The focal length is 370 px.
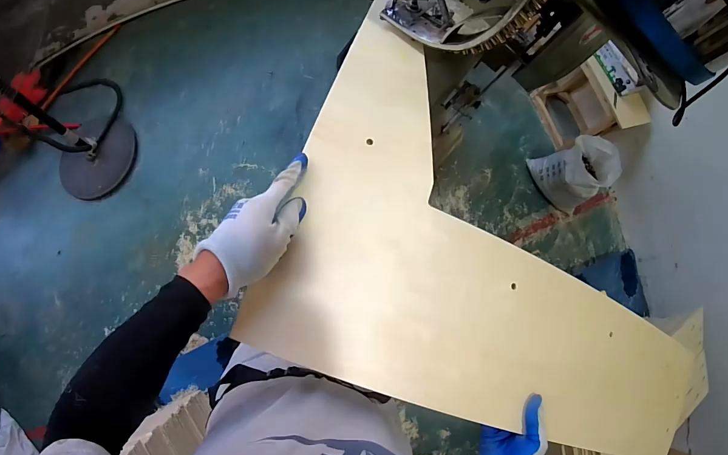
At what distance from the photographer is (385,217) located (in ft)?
1.371

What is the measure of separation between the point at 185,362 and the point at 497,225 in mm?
1442

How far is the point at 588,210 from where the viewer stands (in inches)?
68.30

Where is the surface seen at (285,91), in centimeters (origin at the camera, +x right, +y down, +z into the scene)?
(-33.4, -61.9, 156.5)

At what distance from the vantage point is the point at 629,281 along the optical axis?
1572mm

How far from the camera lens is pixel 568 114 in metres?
1.851

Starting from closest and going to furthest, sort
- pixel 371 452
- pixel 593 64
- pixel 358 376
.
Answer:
pixel 371 452, pixel 358 376, pixel 593 64

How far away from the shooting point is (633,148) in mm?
1567

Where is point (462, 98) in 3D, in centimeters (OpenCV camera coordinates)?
(33.3, -43.4, 115.7)

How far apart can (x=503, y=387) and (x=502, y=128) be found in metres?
1.544

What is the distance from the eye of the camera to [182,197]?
1365 millimetres

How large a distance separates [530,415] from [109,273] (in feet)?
5.132

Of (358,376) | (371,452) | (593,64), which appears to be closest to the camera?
(371,452)

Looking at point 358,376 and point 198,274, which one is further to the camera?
point 358,376

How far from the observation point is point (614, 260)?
1611 millimetres

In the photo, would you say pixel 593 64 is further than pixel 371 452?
Yes

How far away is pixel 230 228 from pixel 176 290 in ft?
0.264

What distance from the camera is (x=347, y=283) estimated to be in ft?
1.283

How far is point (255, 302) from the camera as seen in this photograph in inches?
14.76

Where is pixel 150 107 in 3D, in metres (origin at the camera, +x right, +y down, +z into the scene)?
(-0.916, -0.570, 1.397)

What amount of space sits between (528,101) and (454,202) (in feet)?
2.607

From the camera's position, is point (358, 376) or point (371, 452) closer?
point (371, 452)

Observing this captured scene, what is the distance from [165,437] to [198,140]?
1148 millimetres
